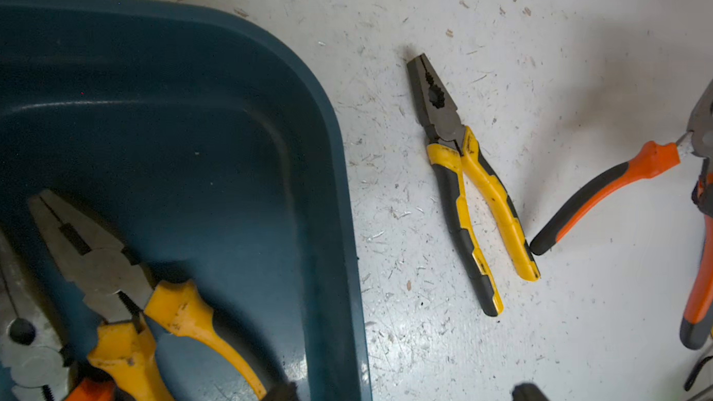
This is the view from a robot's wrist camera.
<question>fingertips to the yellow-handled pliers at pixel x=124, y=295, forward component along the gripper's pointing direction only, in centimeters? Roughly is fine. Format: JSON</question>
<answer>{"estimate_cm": 6}</answer>
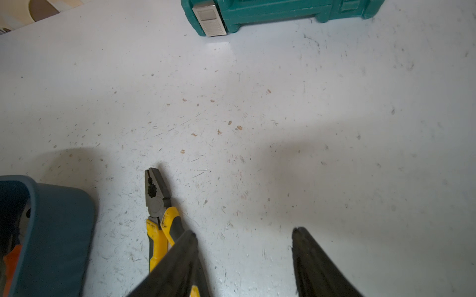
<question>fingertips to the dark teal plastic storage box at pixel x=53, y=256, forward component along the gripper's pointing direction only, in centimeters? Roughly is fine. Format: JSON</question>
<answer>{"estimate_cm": 4}</answer>
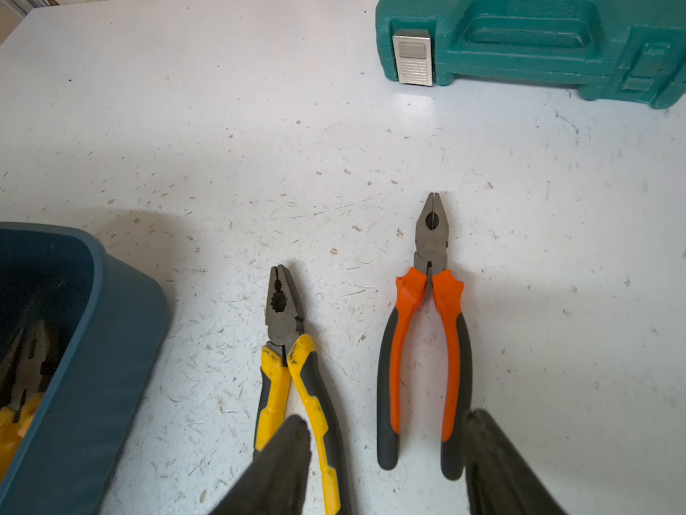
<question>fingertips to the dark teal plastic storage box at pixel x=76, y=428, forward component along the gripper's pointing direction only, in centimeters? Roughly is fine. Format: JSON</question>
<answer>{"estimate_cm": 5}</answer>
